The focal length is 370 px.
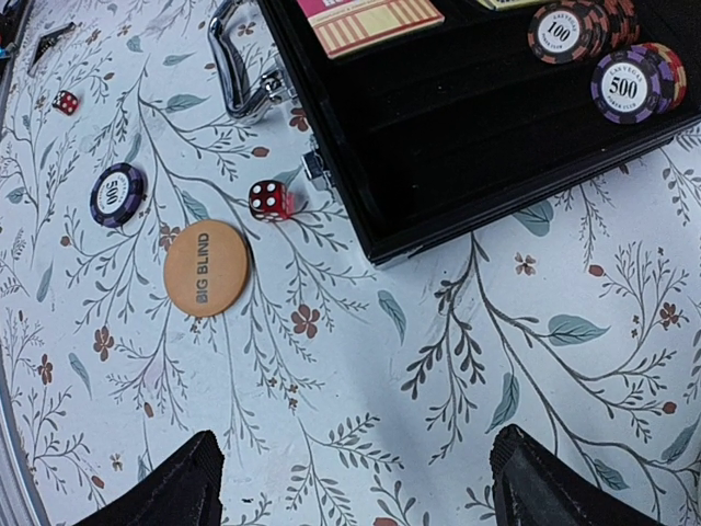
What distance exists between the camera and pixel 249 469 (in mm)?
153

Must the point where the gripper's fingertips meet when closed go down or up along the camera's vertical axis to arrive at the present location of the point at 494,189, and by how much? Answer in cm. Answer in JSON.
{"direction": "up", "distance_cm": 8.0}

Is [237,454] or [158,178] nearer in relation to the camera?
[237,454]

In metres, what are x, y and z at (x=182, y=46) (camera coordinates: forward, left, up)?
(0.216, 0.120, 0.151)

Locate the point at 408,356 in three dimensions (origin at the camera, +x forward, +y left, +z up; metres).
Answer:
(0.156, -0.024, -0.041)

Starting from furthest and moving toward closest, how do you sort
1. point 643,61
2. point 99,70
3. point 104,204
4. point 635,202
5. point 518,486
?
point 99,70, point 104,204, point 635,202, point 643,61, point 518,486

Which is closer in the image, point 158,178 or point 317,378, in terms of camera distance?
point 317,378

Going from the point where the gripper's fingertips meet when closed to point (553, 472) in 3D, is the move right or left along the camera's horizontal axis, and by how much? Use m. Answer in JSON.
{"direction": "right", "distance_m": 0.042}

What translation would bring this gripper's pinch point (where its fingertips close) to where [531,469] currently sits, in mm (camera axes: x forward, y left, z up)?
(-26, -39, 6)

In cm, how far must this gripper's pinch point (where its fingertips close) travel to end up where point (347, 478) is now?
7.0

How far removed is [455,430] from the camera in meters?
0.146

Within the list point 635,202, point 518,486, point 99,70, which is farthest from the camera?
point 99,70

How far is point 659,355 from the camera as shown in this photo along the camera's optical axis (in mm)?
137

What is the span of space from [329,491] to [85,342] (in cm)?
16.0

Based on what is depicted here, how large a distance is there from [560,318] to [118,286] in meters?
0.228

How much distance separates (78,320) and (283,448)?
0.146 meters

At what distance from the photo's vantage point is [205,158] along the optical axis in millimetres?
191

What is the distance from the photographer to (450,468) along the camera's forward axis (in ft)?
0.468

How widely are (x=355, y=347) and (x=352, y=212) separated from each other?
6.0cm

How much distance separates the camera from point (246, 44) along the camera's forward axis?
20.6 centimetres

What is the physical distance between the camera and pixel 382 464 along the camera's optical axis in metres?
0.147

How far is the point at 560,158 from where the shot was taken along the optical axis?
0.137 m

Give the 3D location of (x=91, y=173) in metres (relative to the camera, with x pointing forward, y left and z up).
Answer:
(0.204, 0.175, 0.058)

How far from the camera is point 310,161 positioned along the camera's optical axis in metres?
0.148

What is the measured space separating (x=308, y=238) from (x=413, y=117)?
0.073 m

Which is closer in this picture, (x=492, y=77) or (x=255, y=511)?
(x=255, y=511)

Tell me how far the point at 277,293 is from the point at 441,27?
0.512 ft
